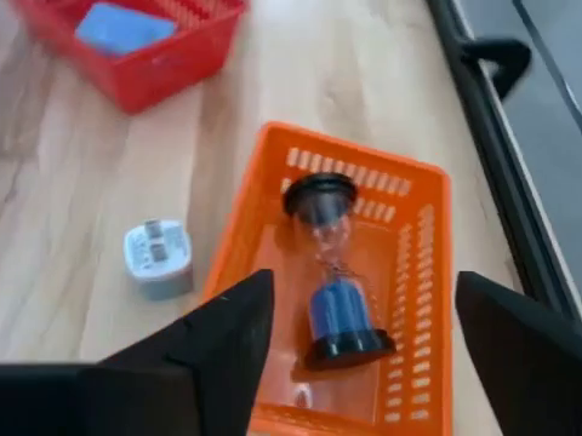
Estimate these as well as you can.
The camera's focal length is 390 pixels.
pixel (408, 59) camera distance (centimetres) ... 36.9
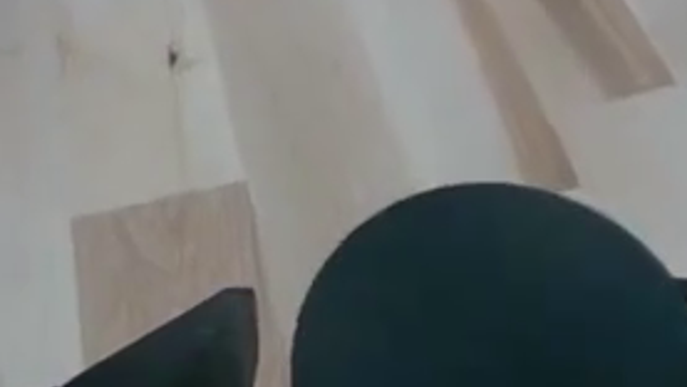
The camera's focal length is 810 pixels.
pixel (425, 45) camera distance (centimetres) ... 24.4
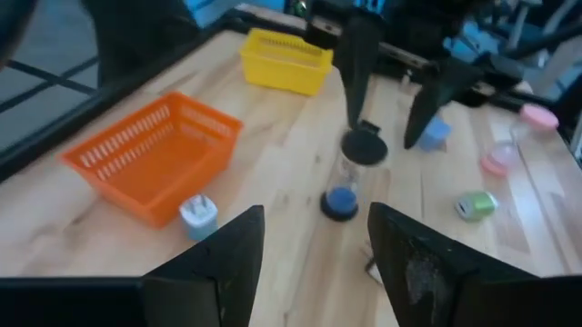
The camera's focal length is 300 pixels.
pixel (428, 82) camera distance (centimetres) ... 25.3
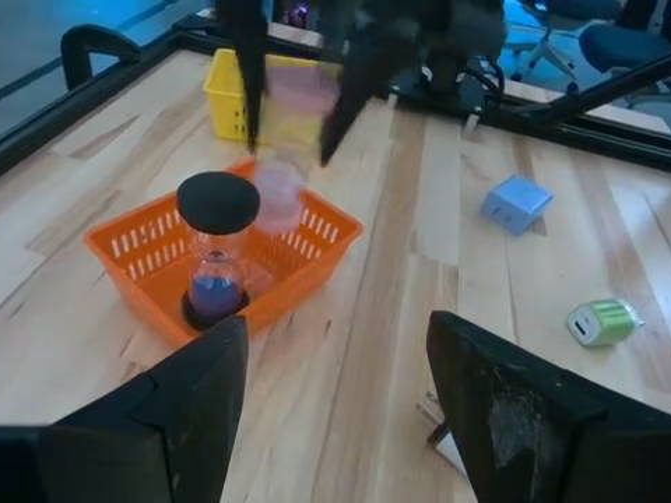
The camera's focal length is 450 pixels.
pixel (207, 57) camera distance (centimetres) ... 61.7
